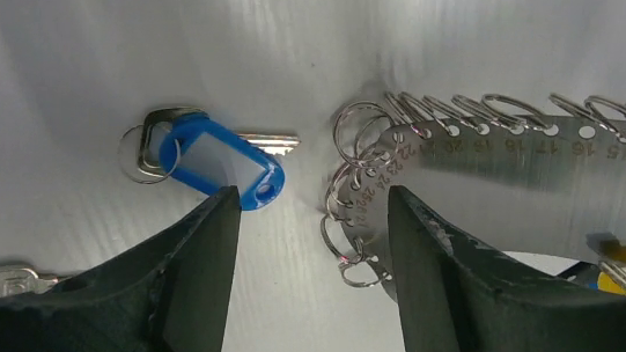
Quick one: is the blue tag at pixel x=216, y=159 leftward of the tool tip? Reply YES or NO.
YES

